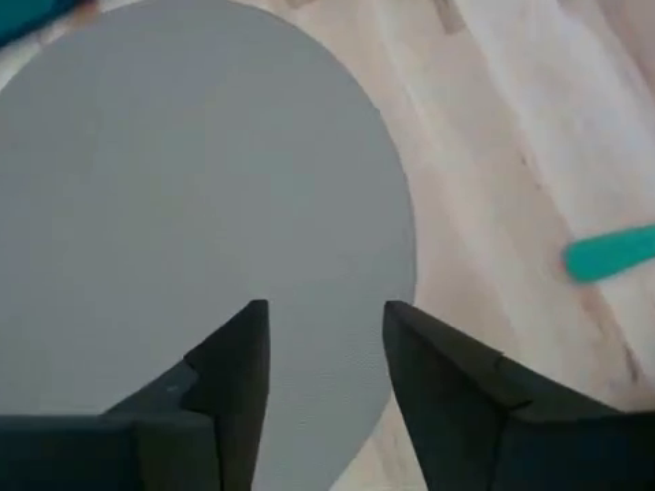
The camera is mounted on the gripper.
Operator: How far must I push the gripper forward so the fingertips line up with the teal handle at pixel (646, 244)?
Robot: 10.1 cm
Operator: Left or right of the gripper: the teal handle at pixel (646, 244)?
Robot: Right
